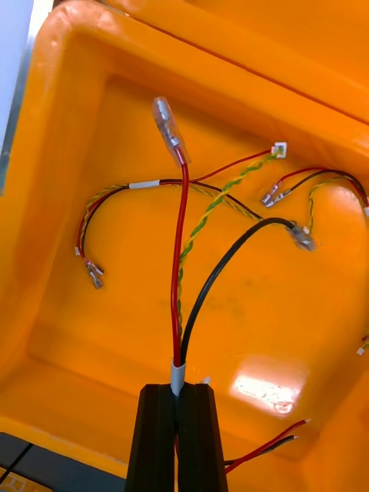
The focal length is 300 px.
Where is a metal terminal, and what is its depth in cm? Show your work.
Location: (303, 238)
Endpoints: (295, 241), (309, 233)
Span in the image = √((309 - 295)² + (241 - 233)²) = 16 px
Physical span ≈ 1.3 cm
Distance from the camera = focal length × physical span / span in the image = 300 × 1.3 / 16 = 24.4 cm
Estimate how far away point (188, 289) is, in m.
0.264
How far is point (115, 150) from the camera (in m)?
0.235
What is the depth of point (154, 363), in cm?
28.8
